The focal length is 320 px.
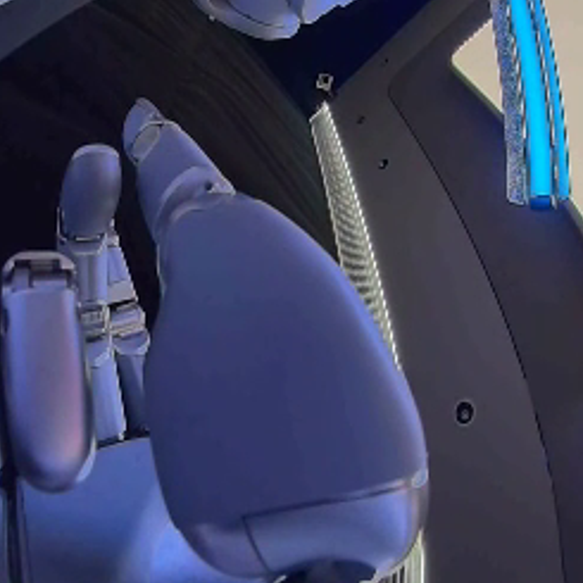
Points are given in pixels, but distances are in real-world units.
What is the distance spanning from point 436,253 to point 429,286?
0.511ft

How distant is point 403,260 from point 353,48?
1.761 m

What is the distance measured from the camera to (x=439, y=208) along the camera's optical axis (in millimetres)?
1793

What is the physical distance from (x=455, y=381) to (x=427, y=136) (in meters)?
1.241

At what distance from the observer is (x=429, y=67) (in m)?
2.150

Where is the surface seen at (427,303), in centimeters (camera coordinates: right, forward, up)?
(71.0, 166.3, -5.9)

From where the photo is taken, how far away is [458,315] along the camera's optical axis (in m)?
1.534

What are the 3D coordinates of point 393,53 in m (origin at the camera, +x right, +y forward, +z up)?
(0.984, 2.482, 1.558)

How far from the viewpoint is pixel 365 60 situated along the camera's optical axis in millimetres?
2709

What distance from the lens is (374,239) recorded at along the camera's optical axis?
79.56 inches

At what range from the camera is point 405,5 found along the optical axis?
2.389 meters

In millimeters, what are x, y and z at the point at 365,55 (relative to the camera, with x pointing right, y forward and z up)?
(781, 2677, 1664)

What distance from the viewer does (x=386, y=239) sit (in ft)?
6.444

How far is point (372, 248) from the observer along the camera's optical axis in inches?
79.04

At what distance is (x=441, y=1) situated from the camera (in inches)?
88.80

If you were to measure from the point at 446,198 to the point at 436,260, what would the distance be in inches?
12.03
